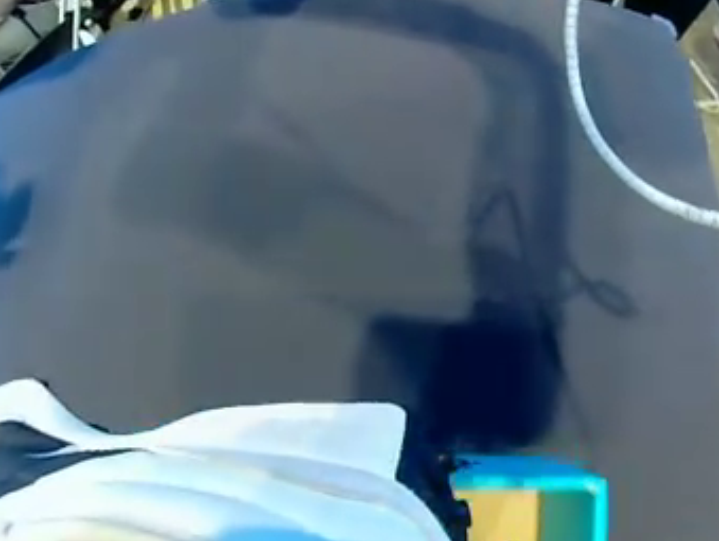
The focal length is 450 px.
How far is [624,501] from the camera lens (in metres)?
0.331

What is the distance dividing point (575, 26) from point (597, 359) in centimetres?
47.4

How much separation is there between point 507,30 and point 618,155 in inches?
9.18

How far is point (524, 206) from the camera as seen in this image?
17.27 inches

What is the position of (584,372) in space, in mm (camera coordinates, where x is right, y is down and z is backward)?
(211, 92, -378)

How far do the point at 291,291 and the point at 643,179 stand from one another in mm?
405

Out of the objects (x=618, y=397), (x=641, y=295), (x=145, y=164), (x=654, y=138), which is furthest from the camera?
(x=145, y=164)

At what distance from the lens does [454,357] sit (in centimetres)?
39.9

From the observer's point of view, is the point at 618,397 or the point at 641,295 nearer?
the point at 618,397

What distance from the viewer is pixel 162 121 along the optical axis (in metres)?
0.549

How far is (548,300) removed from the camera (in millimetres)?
405

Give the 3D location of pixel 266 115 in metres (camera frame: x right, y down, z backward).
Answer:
(-0.120, -0.190, -0.520)

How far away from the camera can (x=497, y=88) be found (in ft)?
1.620

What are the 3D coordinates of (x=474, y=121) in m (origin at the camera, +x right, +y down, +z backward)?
(0.119, -0.172, -0.480)

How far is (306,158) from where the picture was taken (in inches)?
19.29

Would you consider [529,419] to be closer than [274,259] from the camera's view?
Yes

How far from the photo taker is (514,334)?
399 millimetres

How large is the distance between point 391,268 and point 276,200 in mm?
149

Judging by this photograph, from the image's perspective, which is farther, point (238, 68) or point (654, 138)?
point (238, 68)

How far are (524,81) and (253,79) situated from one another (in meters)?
0.337

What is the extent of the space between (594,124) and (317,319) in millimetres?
386

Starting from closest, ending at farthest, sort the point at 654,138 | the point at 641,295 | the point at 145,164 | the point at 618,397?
the point at 618,397
the point at 641,295
the point at 654,138
the point at 145,164

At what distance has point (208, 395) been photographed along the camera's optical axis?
42.2 cm
